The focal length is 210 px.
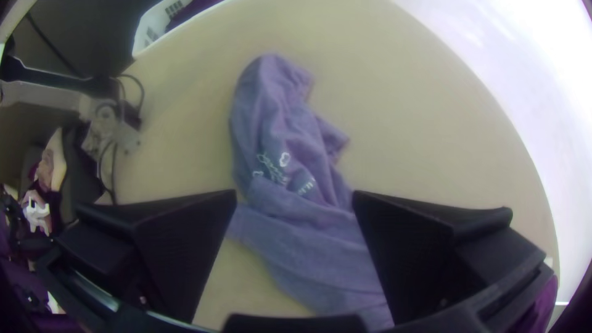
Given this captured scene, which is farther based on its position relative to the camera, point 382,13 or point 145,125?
point 382,13

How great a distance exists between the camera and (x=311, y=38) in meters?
0.377

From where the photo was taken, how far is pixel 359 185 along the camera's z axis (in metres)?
0.264

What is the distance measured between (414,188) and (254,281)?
247mm

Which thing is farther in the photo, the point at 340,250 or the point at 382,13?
the point at 382,13

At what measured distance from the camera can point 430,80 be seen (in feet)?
1.029

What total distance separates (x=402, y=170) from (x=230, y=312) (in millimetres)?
313

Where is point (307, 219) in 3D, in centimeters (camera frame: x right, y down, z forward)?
(1.3, 9.0, 23.3)

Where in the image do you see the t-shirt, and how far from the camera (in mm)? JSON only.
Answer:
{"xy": [283, 136], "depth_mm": 241}

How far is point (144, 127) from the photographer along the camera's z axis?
1.140 ft

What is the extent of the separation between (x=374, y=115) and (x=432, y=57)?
20.5cm

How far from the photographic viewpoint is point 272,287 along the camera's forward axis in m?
0.223

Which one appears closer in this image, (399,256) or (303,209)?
(399,256)

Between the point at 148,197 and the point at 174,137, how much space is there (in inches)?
4.56

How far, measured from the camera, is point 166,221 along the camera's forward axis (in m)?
0.055

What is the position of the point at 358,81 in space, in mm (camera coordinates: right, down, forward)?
(101, -97, 326)

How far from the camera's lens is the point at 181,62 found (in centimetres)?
40.3

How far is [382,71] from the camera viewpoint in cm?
33.0
